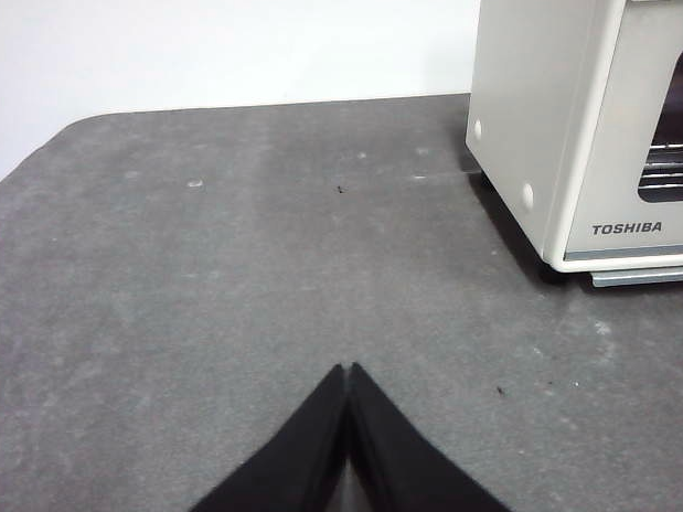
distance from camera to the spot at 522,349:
28.9 centimeters.
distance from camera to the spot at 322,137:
59.8 centimeters.
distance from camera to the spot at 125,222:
43.9 centimeters.
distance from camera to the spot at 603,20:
23.1 centimeters.
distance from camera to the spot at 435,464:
7.6 centimeters.
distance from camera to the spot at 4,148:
71.7 centimeters.
